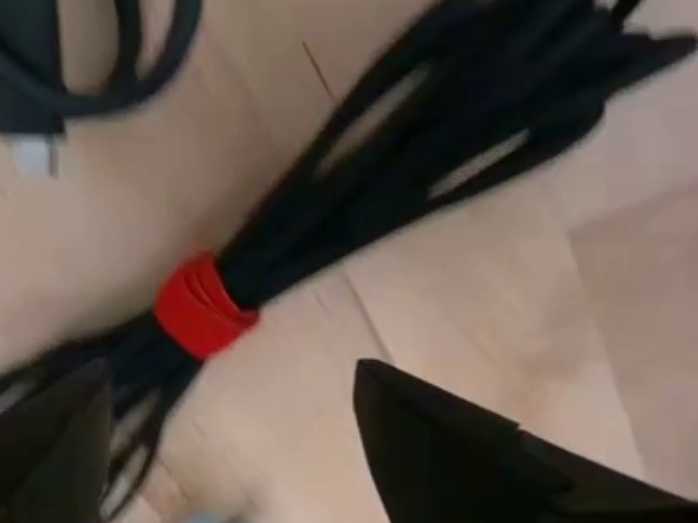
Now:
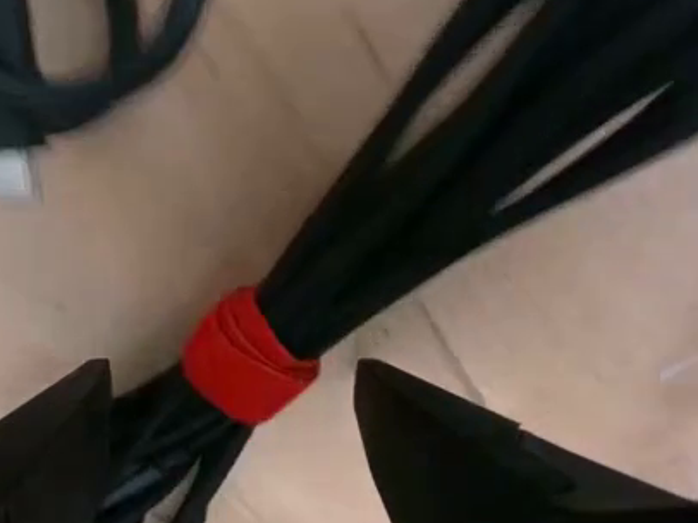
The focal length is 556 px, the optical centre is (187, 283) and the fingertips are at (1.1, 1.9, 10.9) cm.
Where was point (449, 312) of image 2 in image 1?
[365, 280]
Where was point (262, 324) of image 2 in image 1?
[218, 284]
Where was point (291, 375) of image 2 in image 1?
[238, 323]
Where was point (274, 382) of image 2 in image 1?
[224, 328]
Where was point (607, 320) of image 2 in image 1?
[486, 299]
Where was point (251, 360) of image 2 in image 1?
[208, 310]
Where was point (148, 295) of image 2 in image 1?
[132, 249]
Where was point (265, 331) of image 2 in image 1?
[220, 289]
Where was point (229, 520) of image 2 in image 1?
[182, 438]
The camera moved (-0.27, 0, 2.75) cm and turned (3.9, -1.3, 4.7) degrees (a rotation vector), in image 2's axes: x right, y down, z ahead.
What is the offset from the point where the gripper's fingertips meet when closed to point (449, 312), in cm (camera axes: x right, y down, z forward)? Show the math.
Same point in image 1: (365, 280)
Lens distortion: small
Corrected for the turn = (365, 280) rotated by (-3.9, 1.3, -4.7) degrees = (380, 303)
Disparity in x = 380 - 449 = -69 px
Pixels from centre = 380 - 187 = 193 px
Depth = (focal length × move right - pixels from centre × move ahead) / disparity = (556 × (-0.27) - 193 × 2.75) / (-69) = (-150.12 - 530.75) / (-69) = -680.87 / (-69) = 9.9 cm
Right of the camera = (x - centre x) × depth / focal length = (449 - 187) × 9.9 / 556 = 4.7 cm
Down from the camera = (y - centre y) × depth / focal length = (312 - 283) × 9.9 / 556 = 0.5 cm
From the fingertips = (right, down, depth) - fingertips = (4.7, 0.5, 9.9) - (1.1, 1.9, 10.9) = (3.6, -1.4, -1.0) cm
Would closing now pinch that exact spot? maybe
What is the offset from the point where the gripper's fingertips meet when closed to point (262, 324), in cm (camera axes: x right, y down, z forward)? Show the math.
Same point in image 1: (218, 284)
Lens distortion: small
Corrected for the turn = (218, 284) rotated by (-3.9, 1.3, -4.7) degrees = (232, 319)
Disparity in x = 232 - 262 = -30 px
Pixels from centre = 232 - 187 = 45 px
Depth = (focal length × move right - pixels from centre × move ahead) / disparity = (556 × (-0.27) - 45 × 2.75) / (-30) = (-150.12 - 123.75) / (-30) = -273.87 / (-30) = 9.1 cm
Right of the camera = (x - centre x) × depth / focal length = (262 - 187) × 9.1 / 556 = 1.2 cm
Down from the camera = (y - centre y) × depth / focal length = (324 - 283) × 9.1 / 556 = 0.7 cm
From the fingertips = (right, down, depth) - fingertips = (1.2, 0.7, 9.1) - (1.1, 1.9, 10.9) = (0.1, -1.2, -1.8) cm
Would closing now pinch that exact spot? maybe
